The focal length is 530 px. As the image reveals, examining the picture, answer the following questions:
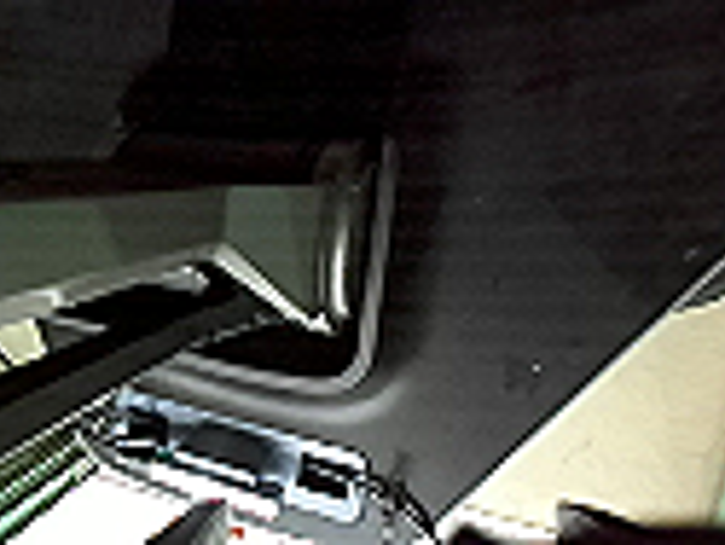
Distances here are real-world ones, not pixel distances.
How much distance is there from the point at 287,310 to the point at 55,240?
0.144 metres

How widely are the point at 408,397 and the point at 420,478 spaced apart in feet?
0.184

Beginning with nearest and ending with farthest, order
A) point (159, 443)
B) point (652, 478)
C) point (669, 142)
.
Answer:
point (669, 142) < point (159, 443) < point (652, 478)

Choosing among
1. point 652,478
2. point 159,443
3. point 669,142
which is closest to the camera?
point 669,142

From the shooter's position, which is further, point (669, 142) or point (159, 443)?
point (159, 443)

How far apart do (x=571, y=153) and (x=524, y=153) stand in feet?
0.087

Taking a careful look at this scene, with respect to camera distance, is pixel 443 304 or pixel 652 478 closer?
pixel 443 304

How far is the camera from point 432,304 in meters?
0.347

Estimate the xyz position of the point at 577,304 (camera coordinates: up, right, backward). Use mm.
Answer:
(-20, 130, -333)

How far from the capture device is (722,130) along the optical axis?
31.2cm

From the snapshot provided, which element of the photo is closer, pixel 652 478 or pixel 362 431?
pixel 362 431

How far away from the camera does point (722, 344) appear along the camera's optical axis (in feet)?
2.095

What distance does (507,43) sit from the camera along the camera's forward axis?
33.1cm

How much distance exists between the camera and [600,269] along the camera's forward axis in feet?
1.081

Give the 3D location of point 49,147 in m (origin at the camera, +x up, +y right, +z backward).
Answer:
(0.107, -0.269, -0.429)

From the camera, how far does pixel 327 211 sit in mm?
270

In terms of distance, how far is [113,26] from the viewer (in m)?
0.408

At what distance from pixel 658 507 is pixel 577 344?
507 millimetres

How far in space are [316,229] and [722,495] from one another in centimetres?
68.2

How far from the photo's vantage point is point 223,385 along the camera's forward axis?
398mm

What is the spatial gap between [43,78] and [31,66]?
0.054 ft

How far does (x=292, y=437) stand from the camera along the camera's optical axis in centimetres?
37.0

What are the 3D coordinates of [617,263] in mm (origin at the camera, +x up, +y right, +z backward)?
(5, 152, -328)
